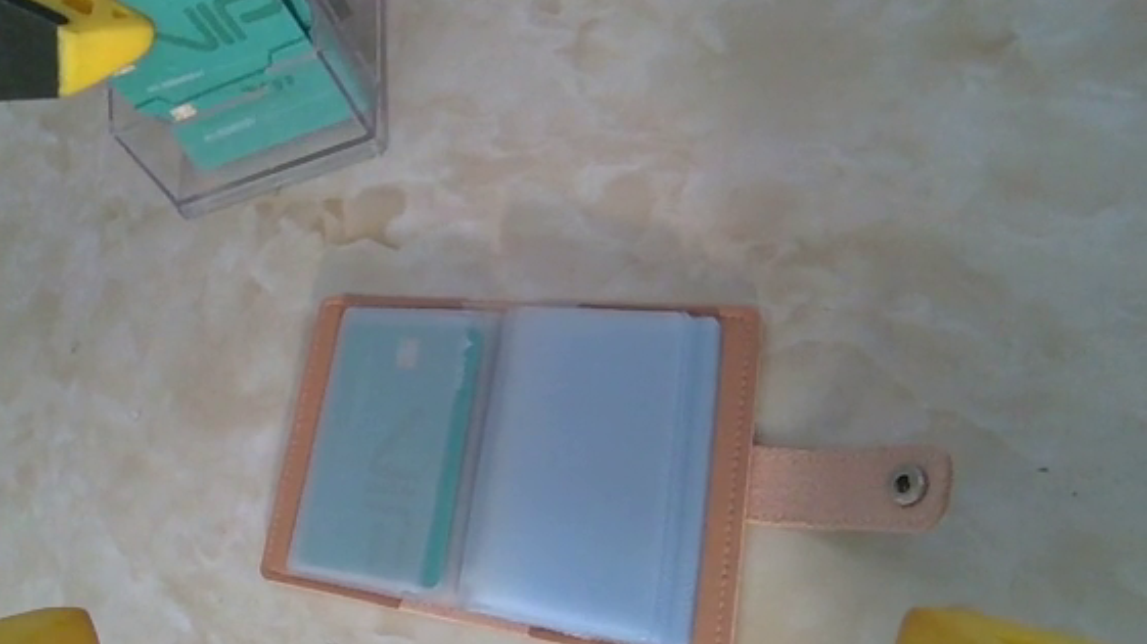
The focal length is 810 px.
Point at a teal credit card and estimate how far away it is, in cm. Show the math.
Location: (381, 495)
Endpoints: (363, 583), (416, 312)
Size in the image = √((416 − 363)² + (583 − 312)²) = 276 px
Actual size ≈ 9.3 cm
Depth = focal length × actual size ÷ size in the image = 810 × 9.3 ÷ 276 = 27.3 cm
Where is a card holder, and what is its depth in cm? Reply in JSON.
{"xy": [544, 471], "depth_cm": 24.5}
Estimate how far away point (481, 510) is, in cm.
24.9
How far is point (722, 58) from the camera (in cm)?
27.5
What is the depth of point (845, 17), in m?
0.261
